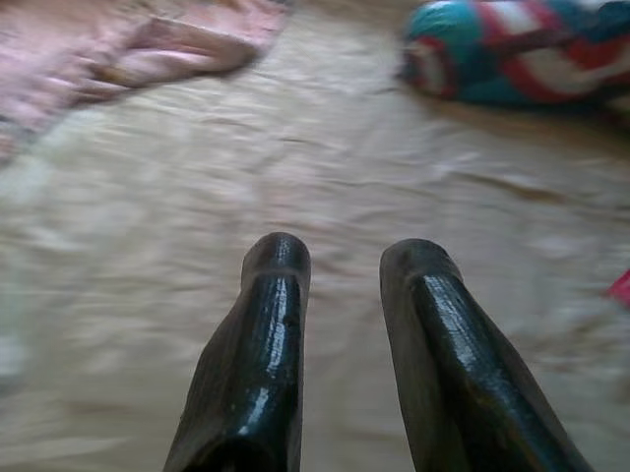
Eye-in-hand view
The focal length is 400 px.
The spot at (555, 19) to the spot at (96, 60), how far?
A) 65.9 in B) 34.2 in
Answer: B
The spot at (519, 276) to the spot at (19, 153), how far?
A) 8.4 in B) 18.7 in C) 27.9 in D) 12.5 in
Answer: C
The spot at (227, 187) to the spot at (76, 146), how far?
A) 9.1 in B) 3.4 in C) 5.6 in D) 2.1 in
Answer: A
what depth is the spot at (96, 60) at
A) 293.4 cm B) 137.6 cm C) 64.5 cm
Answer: C
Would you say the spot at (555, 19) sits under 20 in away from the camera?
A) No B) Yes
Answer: A
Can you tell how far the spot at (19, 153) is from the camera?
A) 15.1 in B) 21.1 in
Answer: B
